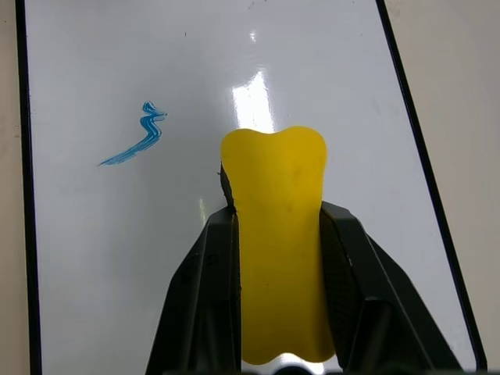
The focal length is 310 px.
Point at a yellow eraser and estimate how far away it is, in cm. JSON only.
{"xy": [278, 235], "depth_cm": 8.5}
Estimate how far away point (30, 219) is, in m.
0.141
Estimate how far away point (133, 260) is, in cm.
14.0
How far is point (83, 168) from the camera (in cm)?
14.6
